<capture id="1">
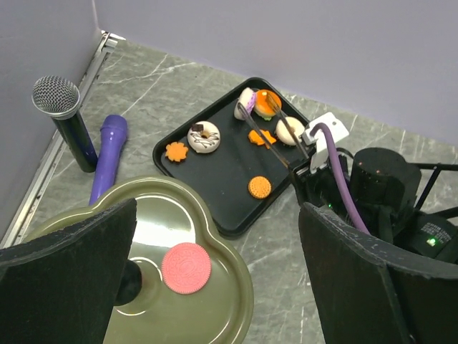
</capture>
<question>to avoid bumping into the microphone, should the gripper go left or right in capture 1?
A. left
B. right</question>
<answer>B</answer>
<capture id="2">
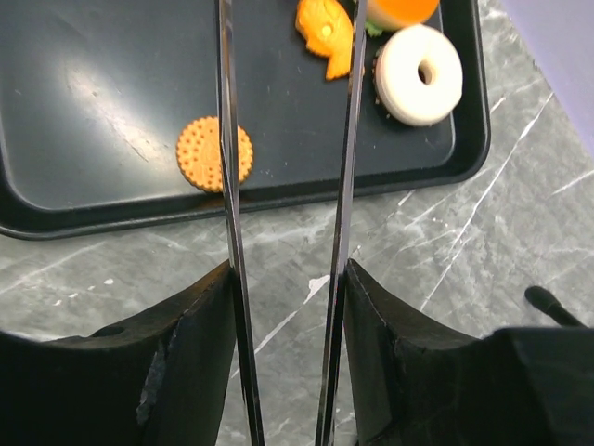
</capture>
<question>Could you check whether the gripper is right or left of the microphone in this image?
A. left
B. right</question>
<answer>A</answer>
